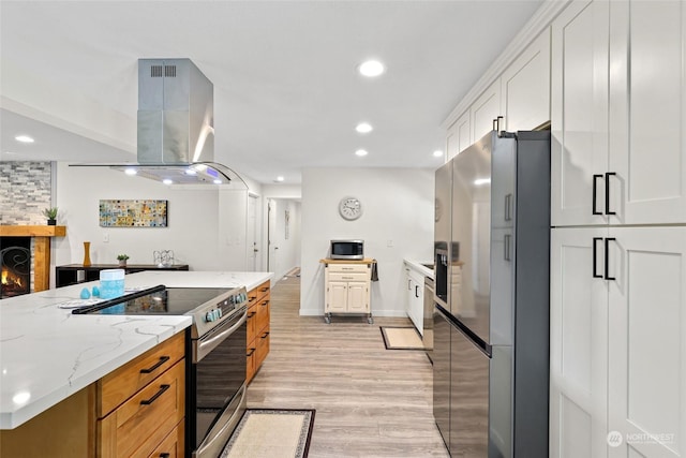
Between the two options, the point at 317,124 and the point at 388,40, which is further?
the point at 317,124

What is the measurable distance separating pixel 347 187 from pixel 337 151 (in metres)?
1.11

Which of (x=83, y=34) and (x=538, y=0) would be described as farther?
(x=83, y=34)

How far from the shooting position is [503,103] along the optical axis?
194 centimetres

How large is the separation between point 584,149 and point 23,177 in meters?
6.48

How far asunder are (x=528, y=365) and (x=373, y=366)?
2172 millimetres

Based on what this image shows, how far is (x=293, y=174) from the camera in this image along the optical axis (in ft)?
20.3

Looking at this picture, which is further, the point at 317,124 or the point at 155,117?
the point at 317,124

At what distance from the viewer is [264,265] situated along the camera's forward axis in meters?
8.02

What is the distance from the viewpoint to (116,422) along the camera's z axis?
1166 millimetres

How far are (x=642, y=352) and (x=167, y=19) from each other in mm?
2237

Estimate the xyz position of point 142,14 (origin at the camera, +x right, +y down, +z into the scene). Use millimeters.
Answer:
(-928, -990, 1584)

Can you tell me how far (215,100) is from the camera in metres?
2.65

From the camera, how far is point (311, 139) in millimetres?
3811

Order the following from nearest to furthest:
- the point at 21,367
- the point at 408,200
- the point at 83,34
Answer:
the point at 21,367
the point at 83,34
the point at 408,200

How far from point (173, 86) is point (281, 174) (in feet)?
13.5

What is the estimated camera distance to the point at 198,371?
5.74 feet

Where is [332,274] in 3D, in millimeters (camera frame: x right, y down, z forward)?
(-148, 654, 4980)

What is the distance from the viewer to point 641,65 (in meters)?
0.97

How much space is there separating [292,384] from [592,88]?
2.87m

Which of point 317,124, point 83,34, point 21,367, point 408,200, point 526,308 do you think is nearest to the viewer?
point 21,367

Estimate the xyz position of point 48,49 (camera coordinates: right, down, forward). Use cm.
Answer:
(-166, -101, 193)

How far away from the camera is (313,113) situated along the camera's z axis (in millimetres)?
2938
